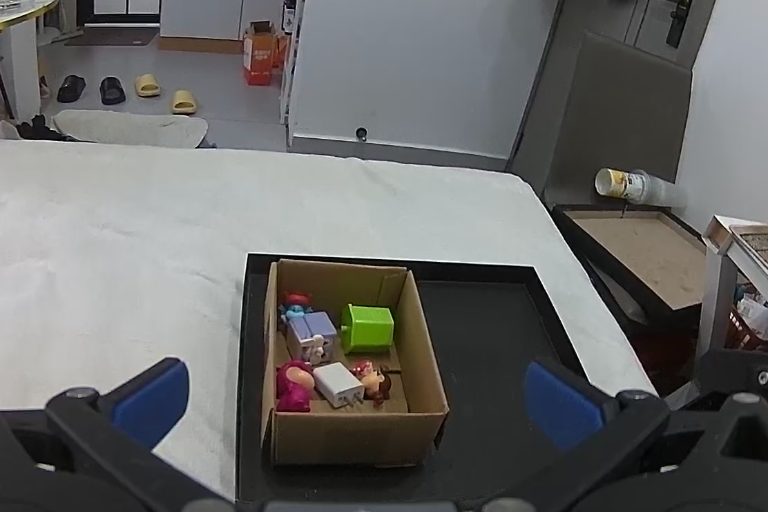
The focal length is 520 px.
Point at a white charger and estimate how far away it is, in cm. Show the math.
Pixel: (338, 385)
Edge pixels: (318, 366), (355, 403)
Size in the image = sqrt((355 - 318)^2 + (403 - 366)^2) = 52 px
Physical size: about 5.8 cm
Distance from the camera = focal length * physical size / size in the image = 520 * 5.8 / 52 = 58.0 cm
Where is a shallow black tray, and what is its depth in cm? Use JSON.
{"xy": [497, 325], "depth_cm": 69.7}
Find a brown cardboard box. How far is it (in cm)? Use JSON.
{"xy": [359, 435], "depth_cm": 43.7}
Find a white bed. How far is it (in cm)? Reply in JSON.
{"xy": [55, 249], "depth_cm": 66.6}
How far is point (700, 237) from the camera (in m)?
1.074
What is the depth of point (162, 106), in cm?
222.2
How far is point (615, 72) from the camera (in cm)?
107.9
